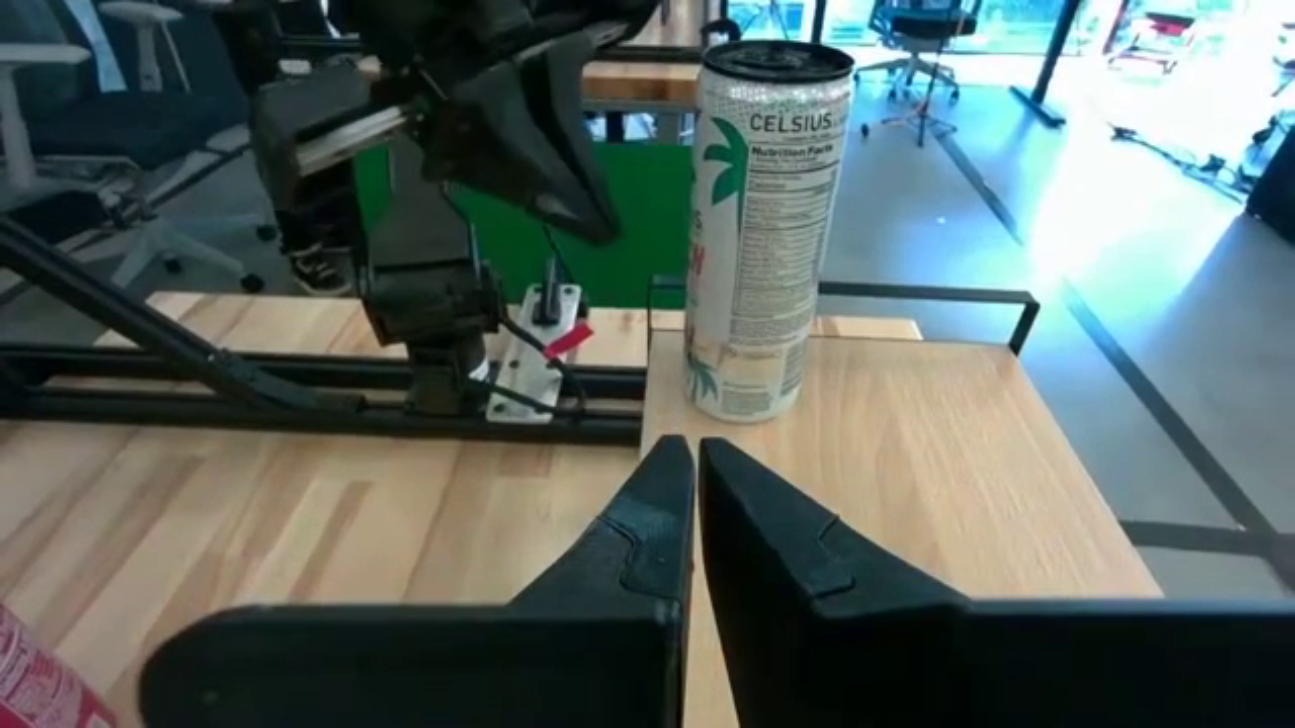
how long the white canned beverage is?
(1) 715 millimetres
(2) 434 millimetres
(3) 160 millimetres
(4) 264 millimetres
(3) 160 millimetres
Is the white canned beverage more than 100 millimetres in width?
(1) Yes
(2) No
(2) No
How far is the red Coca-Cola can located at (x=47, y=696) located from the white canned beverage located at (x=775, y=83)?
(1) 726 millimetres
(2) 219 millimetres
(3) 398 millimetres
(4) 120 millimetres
(3) 398 millimetres
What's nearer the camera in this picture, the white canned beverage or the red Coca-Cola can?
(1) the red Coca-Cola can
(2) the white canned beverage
(2) the white canned beverage
